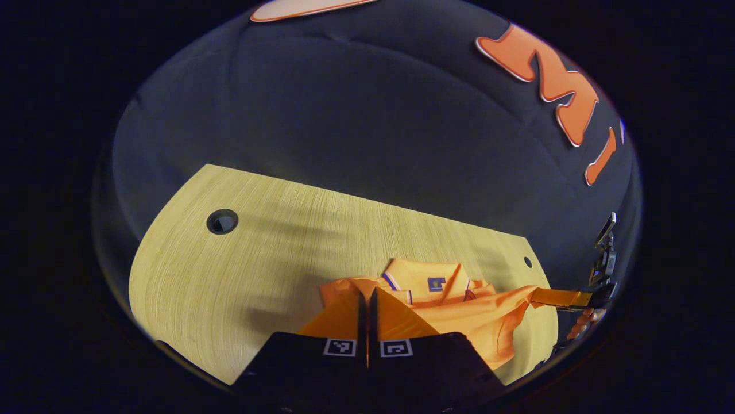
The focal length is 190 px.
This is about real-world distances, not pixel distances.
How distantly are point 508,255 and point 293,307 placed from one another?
54.3 cm

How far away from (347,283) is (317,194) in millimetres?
211

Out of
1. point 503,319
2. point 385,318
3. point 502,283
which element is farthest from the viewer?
point 502,283

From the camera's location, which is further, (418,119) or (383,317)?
(418,119)

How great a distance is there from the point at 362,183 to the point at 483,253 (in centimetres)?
34.6

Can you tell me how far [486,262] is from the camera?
1.164ft

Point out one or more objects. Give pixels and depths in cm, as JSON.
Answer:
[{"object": "wooden table", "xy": [258, 259], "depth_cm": 21.6}, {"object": "orange polo shirt", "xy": [459, 316], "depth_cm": 21.3}]

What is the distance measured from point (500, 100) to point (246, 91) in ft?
1.334

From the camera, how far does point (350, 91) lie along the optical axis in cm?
20.6

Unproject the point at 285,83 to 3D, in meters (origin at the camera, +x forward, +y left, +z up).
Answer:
(0.187, 0.122, 0.213)

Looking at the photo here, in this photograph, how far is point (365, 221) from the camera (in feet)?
1.128

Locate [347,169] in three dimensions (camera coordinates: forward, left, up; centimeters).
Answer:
(32.3, 3.7, 8.5)

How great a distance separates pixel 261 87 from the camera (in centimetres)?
18.3

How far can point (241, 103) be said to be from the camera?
0.649ft

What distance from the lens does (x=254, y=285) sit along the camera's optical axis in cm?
18.7

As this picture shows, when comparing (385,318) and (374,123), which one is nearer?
(385,318)

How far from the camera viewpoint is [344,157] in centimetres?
30.1

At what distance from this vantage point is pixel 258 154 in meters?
0.286
